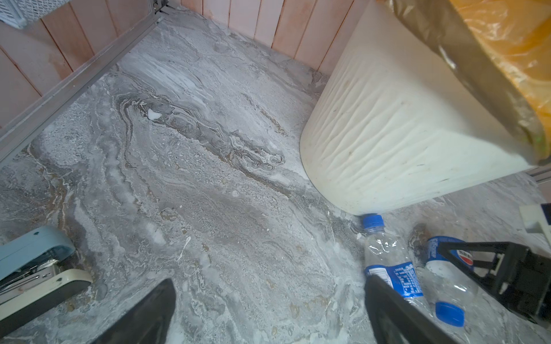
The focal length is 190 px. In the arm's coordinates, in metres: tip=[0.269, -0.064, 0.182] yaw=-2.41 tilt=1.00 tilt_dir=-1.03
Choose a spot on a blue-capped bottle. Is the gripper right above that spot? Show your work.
Blue-capped bottle: at (389, 263)
Where the gripper would land: (229, 291)
Gap right in the picture ≈ 0.226 m
Gap up in the picture ≈ 0.032 m
Picture right, in the arm's axes = (cos(yaw), sin(yaw)) = (cos(-2.41), sin(-2.41)) = (-0.744, -0.668)
Picture up, in the arm's axes = (-sin(yaw), cos(yaw)) = (0.668, -0.744)
Move = gap right · picture right + gap up · picture up = 0.226 · (-0.744, -0.668) + 0.032 · (0.668, -0.744) = (-0.147, -0.175) m
New position = tip + move = (0.269, -0.064) + (-0.147, -0.175) = (0.122, -0.239) m
Length of the move = √((-0.147)² + (-0.175)²) = 0.229 m
Lined up (within 0.02 m)? 0.229 ≥ 0.02, so no
